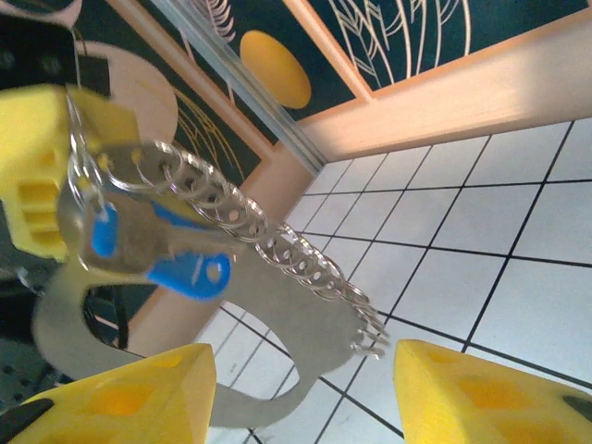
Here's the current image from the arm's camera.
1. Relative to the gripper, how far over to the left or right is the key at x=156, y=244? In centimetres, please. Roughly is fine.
left 5 centimetres
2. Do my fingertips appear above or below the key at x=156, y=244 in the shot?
below
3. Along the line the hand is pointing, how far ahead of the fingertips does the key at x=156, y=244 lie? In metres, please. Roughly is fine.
approximately 0.03 metres
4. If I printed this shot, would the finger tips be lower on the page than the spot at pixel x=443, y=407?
no
